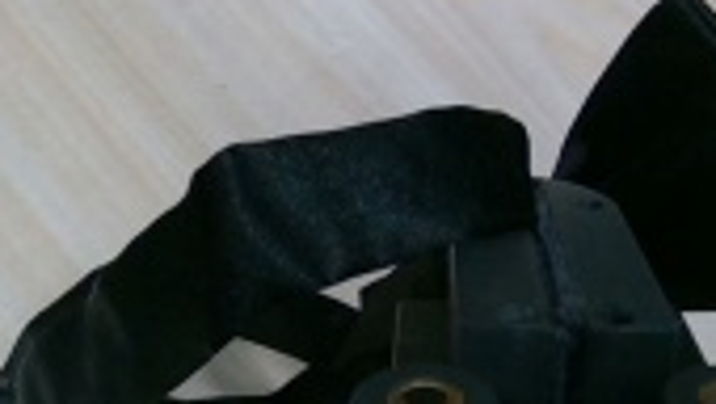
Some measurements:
Which is the more faraway one, pixel (524, 77) or pixel (456, 132)?
Answer: pixel (524, 77)
How far away from the viewer does pixel (73, 149) sit, in m? Just the number.
Answer: 0.235
What's the spatial distance between pixel (456, 132) and pixel (608, 401), in m? Just the number.
Answer: 0.033
0.59 m: is pixel (465, 10) farther than that from the camera? (yes/no)
Answer: no
Which object has the greater depth, pixel (608, 401) or pixel (389, 65)?
Answer: pixel (389, 65)
Straight-line distance, pixel (524, 77) to pixel (465, 10), in m? Just the number.
Answer: 0.026
What is the distance between the camera and pixel (427, 351), in m? Just the number.
Answer: 0.086
